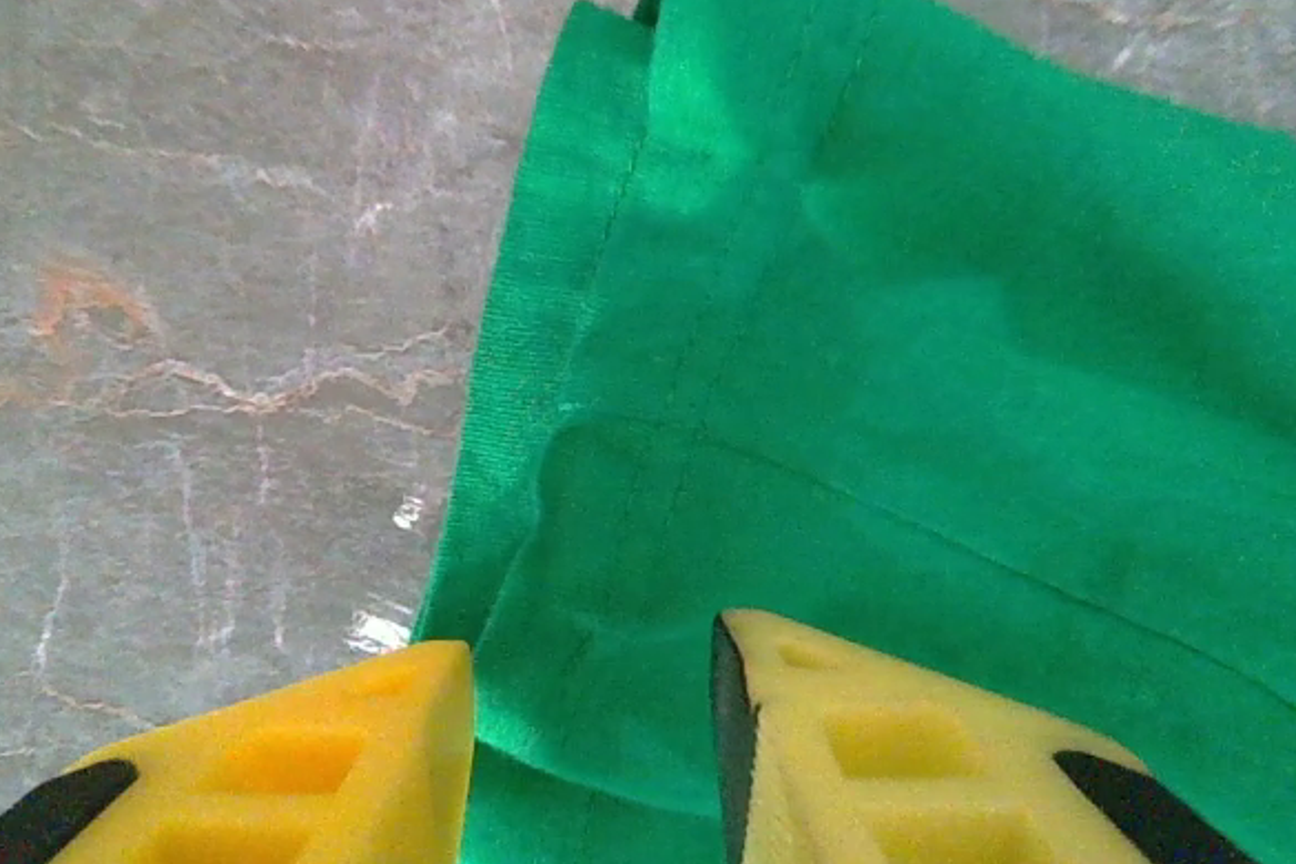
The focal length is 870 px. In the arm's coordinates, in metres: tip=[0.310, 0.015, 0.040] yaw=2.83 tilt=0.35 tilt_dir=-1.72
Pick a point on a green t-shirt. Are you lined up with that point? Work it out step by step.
Green t-shirt: at (878, 357)
Spot straight below the gripper: (601, 579)
Offset right in the image ~ 0.035 m
Offset up in the image ~ 0.030 m
Image right, in the arm's axes = (cos(yaw), sin(yaw)) = (cos(2.83), sin(2.83)) = (-0.952, 0.307)
Image up, in the arm's axes = (-sin(yaw), cos(yaw)) = (-0.307, -0.952)
Move = offset right * image right + offset up * image up = 0.035 * (-0.952, 0.307) + 0.030 * (-0.307, -0.952) = (-0.043, -0.018) m
Target = tip + move = (0.310, 0.015) + (-0.043, -0.018) = (0.267, -0.003) m
Distance to move = sqrt((-0.043)**2 + (-0.018)**2) = 0.047 m
Lined up (within 0.02 m)? 0.047 >= 0.02, so no
